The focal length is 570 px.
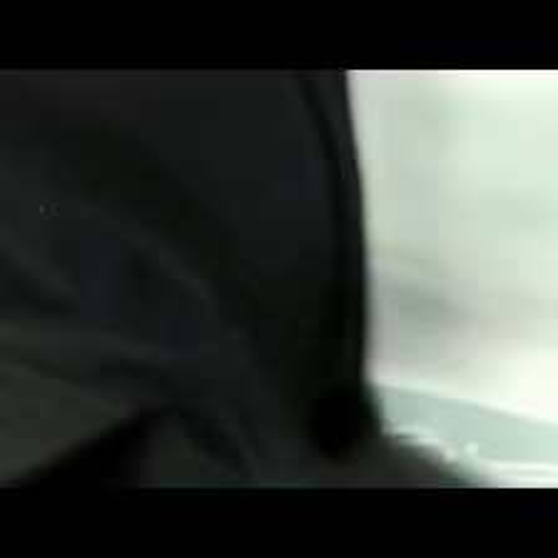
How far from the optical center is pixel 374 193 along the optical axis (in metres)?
0.149

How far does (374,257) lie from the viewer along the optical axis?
0.159m

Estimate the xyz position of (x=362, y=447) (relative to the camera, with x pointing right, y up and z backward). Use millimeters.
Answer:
(34, -39, -161)

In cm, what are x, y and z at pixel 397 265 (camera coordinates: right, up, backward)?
(4.3, 1.2, -15.8)

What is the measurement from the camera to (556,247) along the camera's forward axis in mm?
135

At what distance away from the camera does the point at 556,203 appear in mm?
129

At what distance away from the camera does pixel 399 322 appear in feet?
0.559

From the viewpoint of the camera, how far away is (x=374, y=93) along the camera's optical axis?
137mm

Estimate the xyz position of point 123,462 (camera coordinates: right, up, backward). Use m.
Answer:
(-0.031, -0.039, -0.147)

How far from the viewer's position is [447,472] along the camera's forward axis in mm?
138

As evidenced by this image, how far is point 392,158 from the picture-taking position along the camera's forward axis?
143 mm

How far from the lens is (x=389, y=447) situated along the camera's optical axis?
154 millimetres
